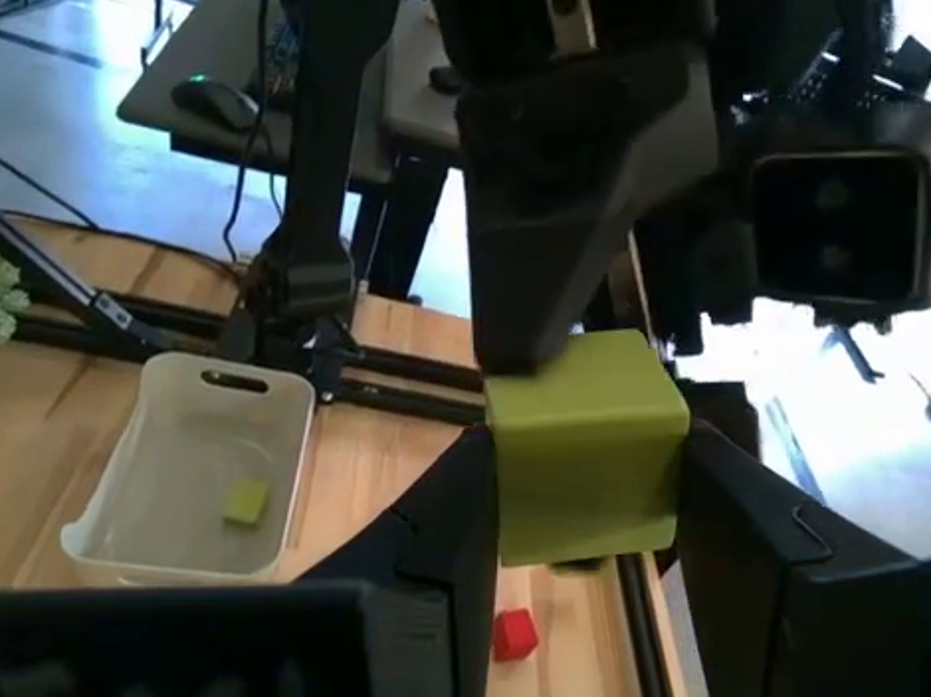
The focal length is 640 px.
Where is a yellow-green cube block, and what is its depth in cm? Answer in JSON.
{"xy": [591, 418], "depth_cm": 9.9}
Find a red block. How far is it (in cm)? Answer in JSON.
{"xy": [516, 640], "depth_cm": 52.2}
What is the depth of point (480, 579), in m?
0.075
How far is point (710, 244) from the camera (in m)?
0.187
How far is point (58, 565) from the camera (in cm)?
47.4
